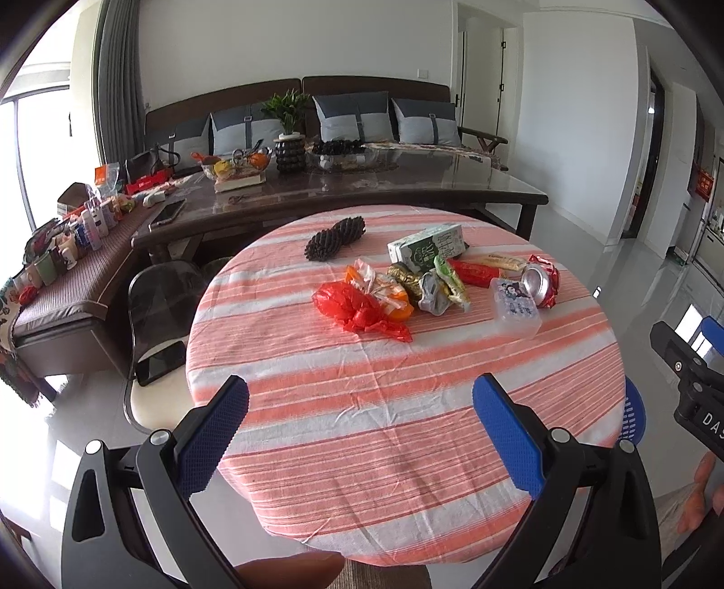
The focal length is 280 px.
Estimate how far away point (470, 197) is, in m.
0.72
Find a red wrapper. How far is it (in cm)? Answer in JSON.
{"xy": [476, 275], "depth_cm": 39.4}
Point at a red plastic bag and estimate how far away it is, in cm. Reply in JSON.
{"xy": [340, 301], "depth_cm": 30.7}
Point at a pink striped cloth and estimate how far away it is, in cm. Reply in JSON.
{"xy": [360, 451], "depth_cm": 21.4}
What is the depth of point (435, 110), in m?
1.83
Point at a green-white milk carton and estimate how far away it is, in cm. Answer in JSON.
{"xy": [416, 250], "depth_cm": 39.0}
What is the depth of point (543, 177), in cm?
219.6
